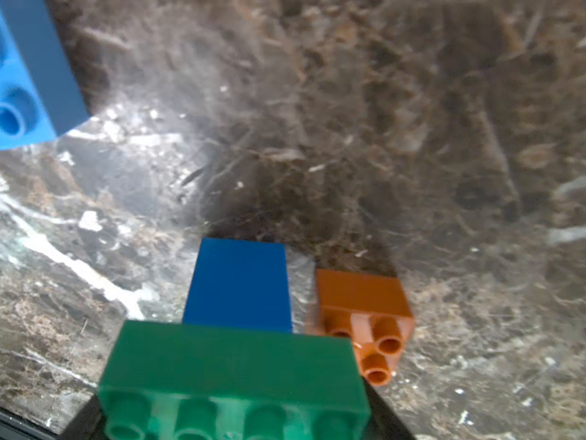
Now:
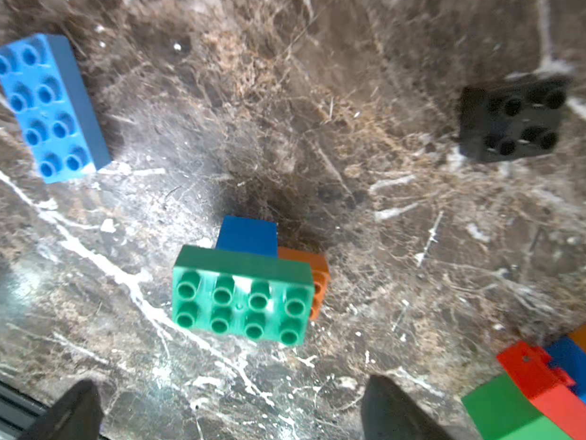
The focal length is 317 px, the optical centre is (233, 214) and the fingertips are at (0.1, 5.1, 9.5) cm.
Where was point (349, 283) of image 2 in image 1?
[467, 330]
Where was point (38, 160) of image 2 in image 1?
out of view
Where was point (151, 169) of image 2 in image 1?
[159, 134]
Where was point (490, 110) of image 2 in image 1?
out of view
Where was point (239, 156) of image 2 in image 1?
[320, 118]
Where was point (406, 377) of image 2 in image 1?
out of view
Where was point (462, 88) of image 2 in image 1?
out of view
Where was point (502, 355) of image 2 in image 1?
out of view
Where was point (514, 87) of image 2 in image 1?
out of view
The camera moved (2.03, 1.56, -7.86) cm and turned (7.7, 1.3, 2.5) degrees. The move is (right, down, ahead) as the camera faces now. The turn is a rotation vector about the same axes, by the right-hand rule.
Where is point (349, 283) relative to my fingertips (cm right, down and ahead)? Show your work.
In image 1: (467, 330)
Lens distortion: small
Corrected for the turn = (467, 330) rotated by (-7.7, -1.3, -2.5) degrees = (475, 368)
Parallax in x = 475 - 349 = 126 px
Pixels from centre = 475 - 233 = 242 px
Depth = (focal length × move right - pixels from centre × move ahead) / parallax = (317 × 2.03 - 242 × (-7.86)) / 126 = (643.51 - (-1902.12)) / 126 = 2545.63 / 126 = 20.2 cm
Right of the camera ≈ 7.4 cm
Down from the camera ≈ 4.1 cm
From the fingertips = (right, down, depth) - fingertips = (7.4, 4.1, 20.2) - (0.1, 5.1, 9.5) = (7.3, -1.0, 10.7) cm
Between the fingers? no
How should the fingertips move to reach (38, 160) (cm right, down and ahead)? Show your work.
In image 1: out of view, so can't triangulate
Depth by eye ≈ 17.1 cm
Right of the camera ≈ -10.6 cm
Down from the camera ≈ -2.7 cm
From the fingertips = (right, down, depth) - fingertips = (-10.6, -2.7, 17.1) - (0.1, 5.1, 9.5) = (-10.7, -7.8, 7.6) cm
Between the fingers? no
